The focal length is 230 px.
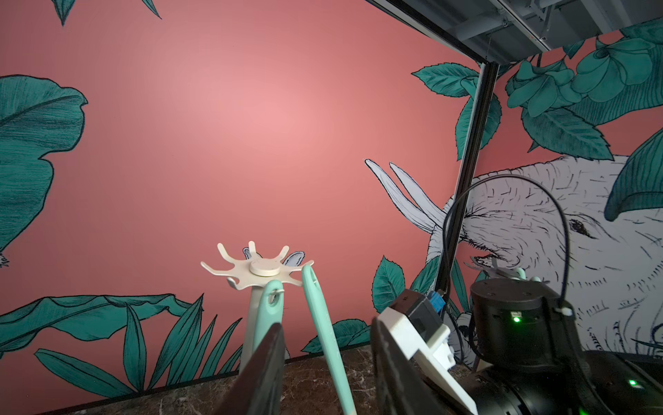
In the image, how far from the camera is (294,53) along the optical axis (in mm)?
551

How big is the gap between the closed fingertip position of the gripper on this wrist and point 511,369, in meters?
0.214

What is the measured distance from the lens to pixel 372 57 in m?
0.654

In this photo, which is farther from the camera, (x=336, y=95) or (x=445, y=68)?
(x=445, y=68)

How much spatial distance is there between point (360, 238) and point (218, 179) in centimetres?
43.8

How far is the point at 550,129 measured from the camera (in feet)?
2.208

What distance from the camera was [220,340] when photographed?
57.4cm

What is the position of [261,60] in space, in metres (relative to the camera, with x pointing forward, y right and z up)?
(0.519, -0.144, 0.295)

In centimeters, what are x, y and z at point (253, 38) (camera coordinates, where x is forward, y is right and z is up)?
(50.6, -15.7, 33.1)

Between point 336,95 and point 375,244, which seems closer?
point 336,95

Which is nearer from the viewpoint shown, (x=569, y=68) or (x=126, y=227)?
(x=126, y=227)

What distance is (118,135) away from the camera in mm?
426

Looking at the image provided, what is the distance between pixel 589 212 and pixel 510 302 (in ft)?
2.130

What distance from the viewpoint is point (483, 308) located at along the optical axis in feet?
0.705

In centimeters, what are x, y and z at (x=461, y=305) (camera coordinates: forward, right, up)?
(85.7, 50.1, -36.0)

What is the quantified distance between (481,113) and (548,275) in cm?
52.8

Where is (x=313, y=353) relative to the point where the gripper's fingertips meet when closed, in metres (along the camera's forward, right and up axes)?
(0.612, -0.038, -0.382)

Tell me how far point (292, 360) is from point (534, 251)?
2.492 ft

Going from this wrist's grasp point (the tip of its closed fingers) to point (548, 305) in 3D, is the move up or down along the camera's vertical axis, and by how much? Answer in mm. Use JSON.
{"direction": "down", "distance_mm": 31}

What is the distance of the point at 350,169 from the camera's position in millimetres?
677

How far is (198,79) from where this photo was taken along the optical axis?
47.0cm

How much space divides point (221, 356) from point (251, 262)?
20.57 inches

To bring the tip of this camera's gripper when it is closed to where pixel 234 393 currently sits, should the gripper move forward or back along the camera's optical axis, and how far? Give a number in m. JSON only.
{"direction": "back", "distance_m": 0.034}

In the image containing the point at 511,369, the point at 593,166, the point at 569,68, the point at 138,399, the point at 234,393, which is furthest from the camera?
the point at 569,68

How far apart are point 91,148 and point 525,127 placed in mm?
1100

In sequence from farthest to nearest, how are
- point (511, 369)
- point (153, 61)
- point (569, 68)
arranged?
1. point (569, 68)
2. point (153, 61)
3. point (511, 369)

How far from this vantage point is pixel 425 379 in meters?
0.214
